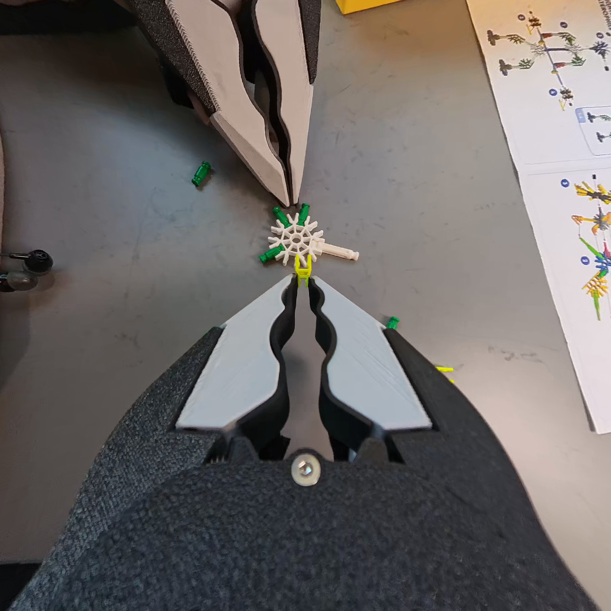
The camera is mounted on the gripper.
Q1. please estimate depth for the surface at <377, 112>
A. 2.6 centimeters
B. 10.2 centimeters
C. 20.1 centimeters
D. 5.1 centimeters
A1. C

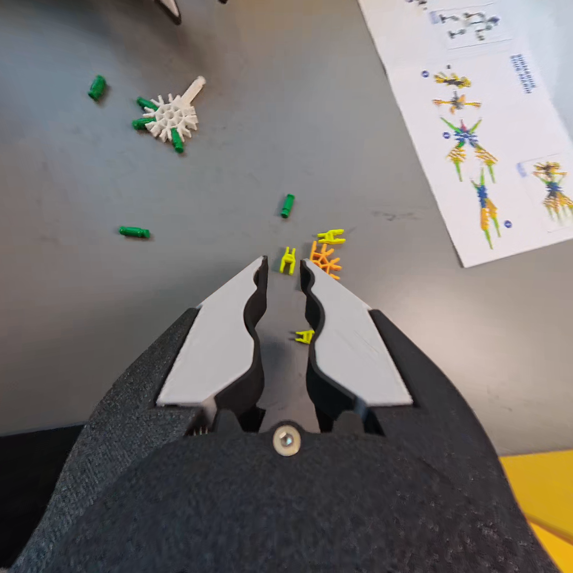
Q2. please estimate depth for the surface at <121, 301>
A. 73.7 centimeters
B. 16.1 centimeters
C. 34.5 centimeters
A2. B

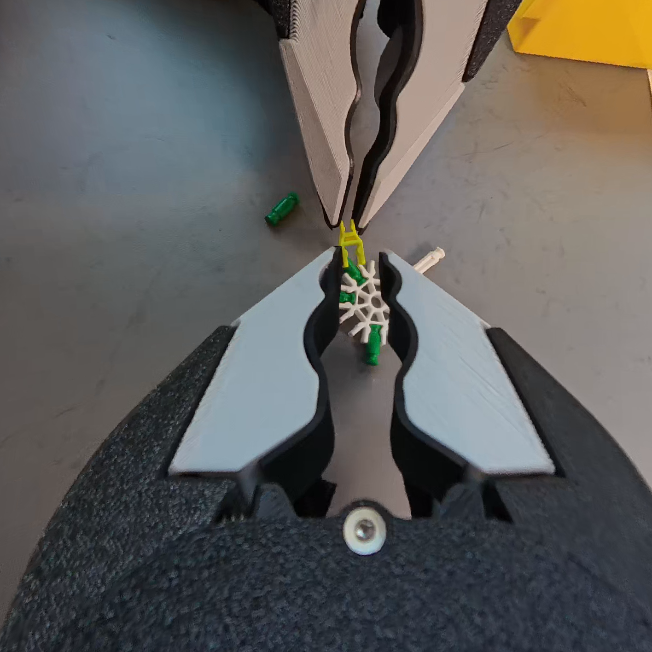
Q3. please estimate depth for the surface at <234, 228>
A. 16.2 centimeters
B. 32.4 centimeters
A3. A

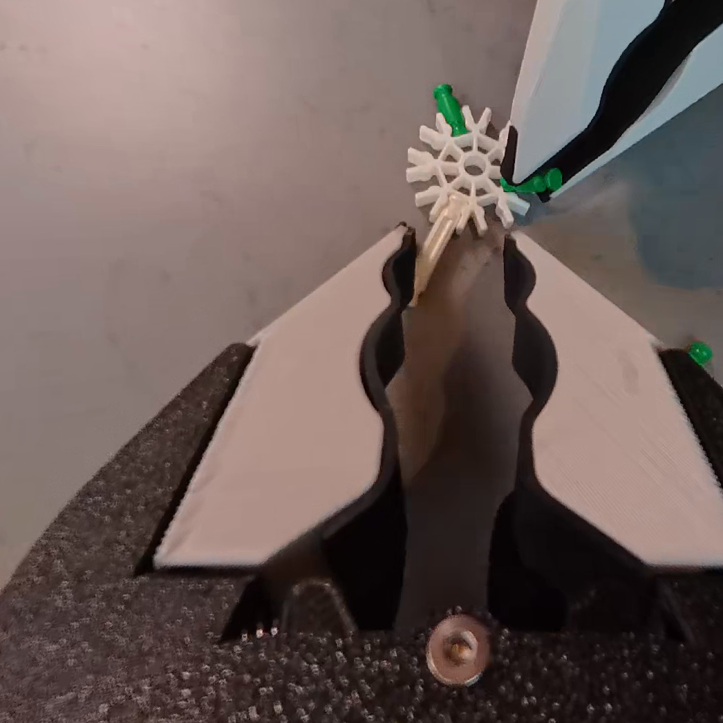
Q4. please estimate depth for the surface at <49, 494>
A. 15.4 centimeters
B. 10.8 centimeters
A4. A

